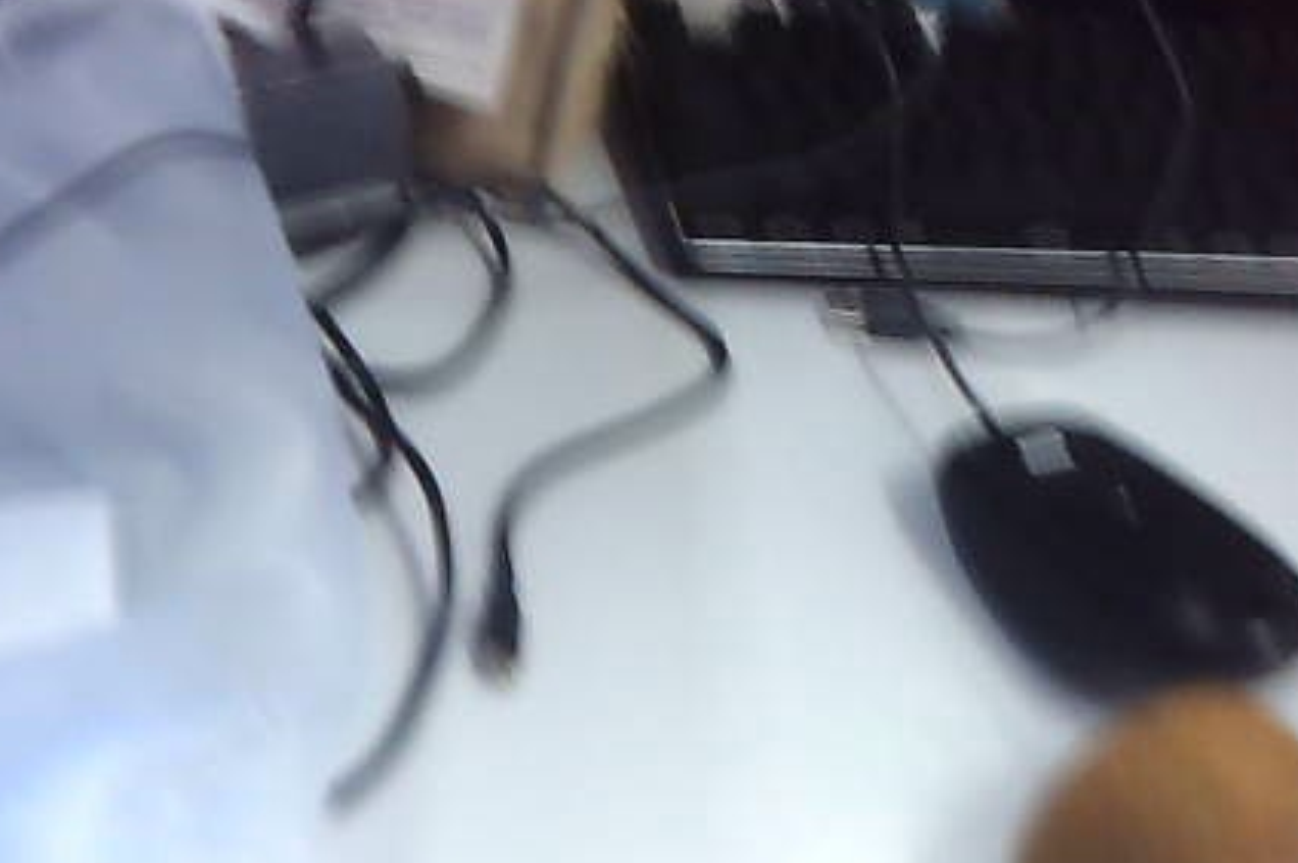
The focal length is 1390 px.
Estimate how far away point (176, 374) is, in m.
0.333
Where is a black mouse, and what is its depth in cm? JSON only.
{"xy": [1134, 586], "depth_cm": 33.4}
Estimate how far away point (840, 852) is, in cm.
31.0
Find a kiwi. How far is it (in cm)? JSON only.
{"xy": [1183, 836], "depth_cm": 26.6}
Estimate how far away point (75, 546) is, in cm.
29.9
